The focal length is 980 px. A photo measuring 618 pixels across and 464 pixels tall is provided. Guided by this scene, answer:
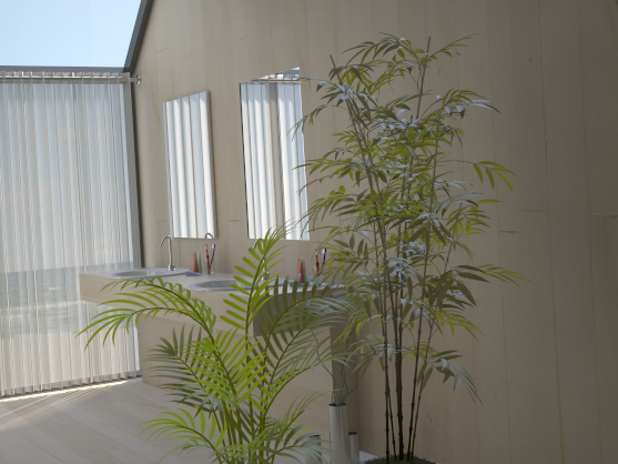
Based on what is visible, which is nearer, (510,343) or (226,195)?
(510,343)

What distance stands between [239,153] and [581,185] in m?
2.52

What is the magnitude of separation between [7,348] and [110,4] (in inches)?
441

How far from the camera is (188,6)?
5.93 m

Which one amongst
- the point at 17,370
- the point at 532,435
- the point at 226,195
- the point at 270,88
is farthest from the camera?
the point at 17,370

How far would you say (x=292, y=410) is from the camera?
489cm

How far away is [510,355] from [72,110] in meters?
3.78

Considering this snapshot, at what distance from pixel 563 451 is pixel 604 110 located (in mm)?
1205

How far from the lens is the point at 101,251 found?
654 centimetres

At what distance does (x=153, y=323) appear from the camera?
20.9 feet

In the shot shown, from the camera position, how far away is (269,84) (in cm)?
515

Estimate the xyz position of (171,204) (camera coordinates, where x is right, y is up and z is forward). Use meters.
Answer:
(-0.89, 0.18, 6.29)

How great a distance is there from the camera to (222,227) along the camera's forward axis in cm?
573

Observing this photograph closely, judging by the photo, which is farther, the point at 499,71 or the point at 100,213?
the point at 100,213

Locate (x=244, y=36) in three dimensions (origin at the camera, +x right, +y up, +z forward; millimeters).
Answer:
(-352, 1071, 5335)

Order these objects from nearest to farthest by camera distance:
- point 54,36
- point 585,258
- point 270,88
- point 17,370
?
point 585,258, point 270,88, point 17,370, point 54,36

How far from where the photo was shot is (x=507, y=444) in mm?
3771

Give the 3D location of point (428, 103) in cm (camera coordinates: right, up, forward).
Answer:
(49, 52, 402)

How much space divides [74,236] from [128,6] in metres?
10.8

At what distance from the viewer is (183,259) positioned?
624cm

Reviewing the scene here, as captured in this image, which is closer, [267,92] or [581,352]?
[581,352]

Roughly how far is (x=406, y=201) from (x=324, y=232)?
1.65 meters

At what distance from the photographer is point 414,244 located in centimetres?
338
